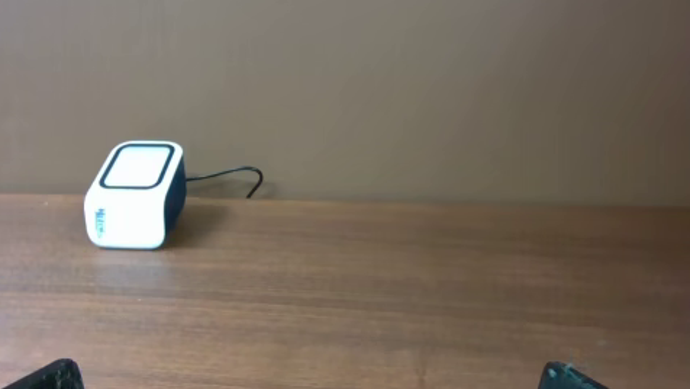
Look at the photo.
Comparing the surface at [534, 176] with the surface at [308, 293], the object at greater depth is the surface at [534, 176].
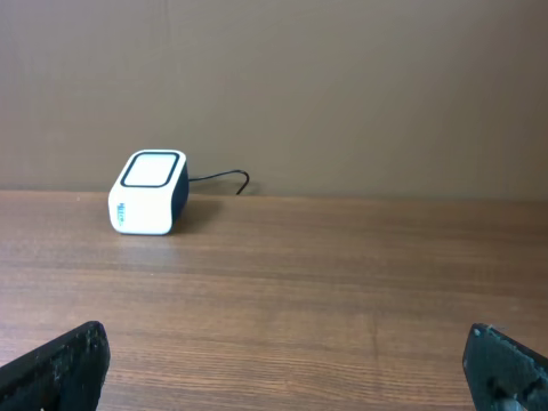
Comparing the surface at [446, 29] with the surface at [346, 304], the object at greater depth is the surface at [446, 29].
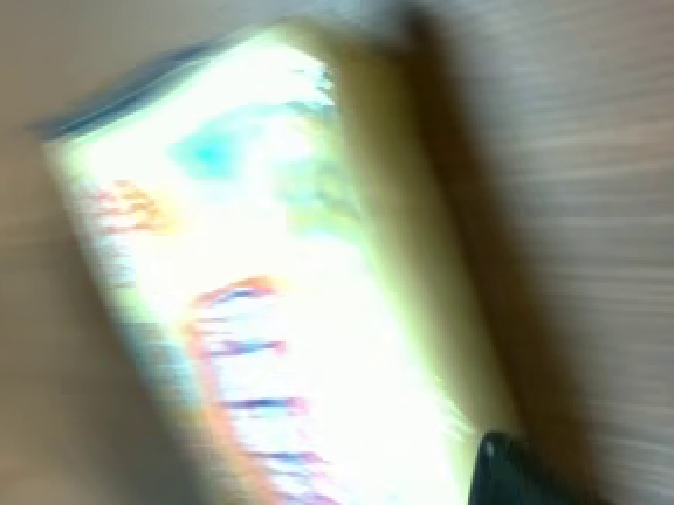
Comparing the surface at [408, 78] with the surface at [586, 54], the object at greater depth is the surface at [408, 78].
